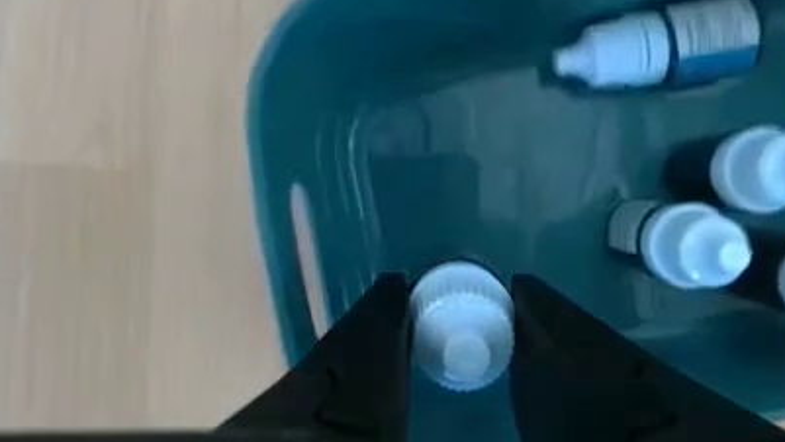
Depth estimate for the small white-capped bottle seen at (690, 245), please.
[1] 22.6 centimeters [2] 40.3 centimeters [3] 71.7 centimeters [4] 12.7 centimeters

[4] 12.7 centimeters

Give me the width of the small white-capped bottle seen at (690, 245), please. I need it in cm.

1.7 centimeters

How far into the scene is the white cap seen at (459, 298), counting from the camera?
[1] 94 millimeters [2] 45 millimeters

[1] 94 millimeters

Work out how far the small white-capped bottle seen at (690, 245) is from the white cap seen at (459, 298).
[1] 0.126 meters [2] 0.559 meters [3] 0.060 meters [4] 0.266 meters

[3] 0.060 meters

